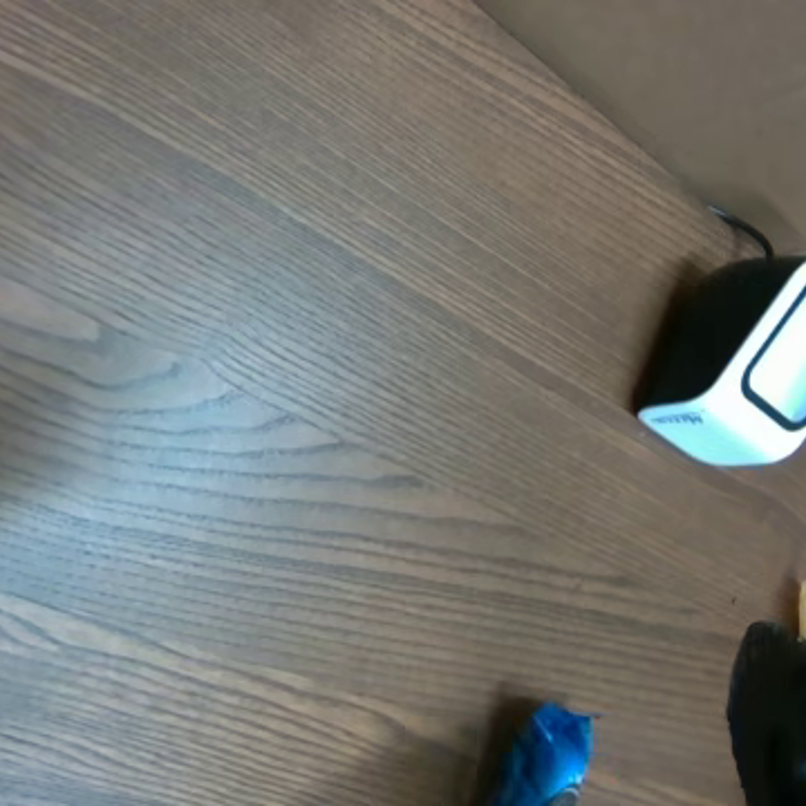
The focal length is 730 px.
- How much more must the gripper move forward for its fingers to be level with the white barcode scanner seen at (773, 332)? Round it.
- Approximately 0.32 m
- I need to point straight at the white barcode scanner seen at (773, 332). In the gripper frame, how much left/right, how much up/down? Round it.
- Right by 0.25 m, then down by 0.07 m
